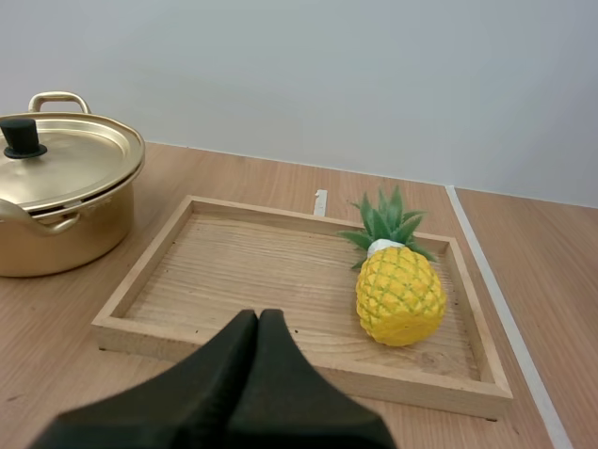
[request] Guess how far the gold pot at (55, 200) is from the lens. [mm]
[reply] Estimated at 240mm.
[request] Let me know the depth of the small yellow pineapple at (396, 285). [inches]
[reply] 8.8in or so.
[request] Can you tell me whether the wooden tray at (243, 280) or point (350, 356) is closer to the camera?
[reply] Pretty sure it's point (350, 356).
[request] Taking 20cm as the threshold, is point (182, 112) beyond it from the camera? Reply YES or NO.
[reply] YES
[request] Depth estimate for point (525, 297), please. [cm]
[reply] 31.9cm from the camera.
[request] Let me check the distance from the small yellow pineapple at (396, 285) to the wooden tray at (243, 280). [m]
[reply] 0.124m
